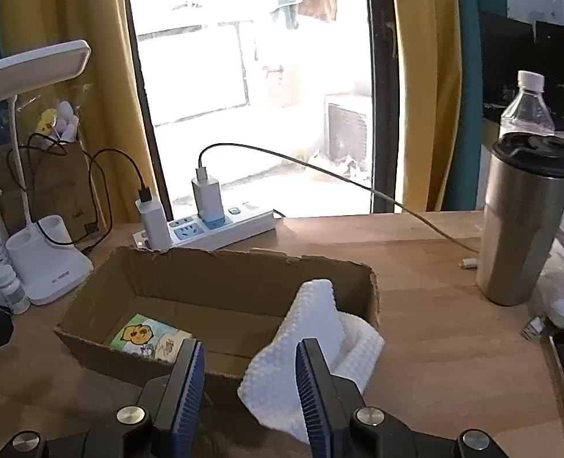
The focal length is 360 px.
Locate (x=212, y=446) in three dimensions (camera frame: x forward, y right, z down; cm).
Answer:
(22.9, -4.9, 16.2)

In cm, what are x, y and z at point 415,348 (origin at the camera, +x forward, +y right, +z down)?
(29.7, 12.4, 10.6)

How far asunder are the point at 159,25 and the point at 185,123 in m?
0.54

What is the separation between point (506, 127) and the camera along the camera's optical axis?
0.35 m

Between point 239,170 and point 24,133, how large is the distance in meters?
1.59

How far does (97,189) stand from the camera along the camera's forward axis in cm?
49.4

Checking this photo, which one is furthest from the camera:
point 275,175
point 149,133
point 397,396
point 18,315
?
point 275,175

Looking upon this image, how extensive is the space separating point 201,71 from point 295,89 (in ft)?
1.54

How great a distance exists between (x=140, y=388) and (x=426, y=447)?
0.28 meters

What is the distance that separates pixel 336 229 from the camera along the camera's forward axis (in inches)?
19.22

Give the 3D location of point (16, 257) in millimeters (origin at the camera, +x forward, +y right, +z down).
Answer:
(371, -343, 31)

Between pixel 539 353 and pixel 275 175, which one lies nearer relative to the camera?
pixel 539 353

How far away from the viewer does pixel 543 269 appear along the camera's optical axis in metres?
0.32

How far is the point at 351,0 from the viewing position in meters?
1.31

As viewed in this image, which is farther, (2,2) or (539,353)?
(2,2)

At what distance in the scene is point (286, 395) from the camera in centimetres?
18.2

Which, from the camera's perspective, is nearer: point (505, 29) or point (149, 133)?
point (149, 133)

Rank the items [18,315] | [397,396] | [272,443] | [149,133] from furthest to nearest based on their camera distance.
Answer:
[149,133], [18,315], [397,396], [272,443]

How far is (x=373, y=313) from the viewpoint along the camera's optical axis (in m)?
0.25

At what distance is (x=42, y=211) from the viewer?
44.4 centimetres

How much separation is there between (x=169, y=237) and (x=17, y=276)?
226 millimetres

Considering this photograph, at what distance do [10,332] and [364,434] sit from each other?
15.6cm

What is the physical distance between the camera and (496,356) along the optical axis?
272mm
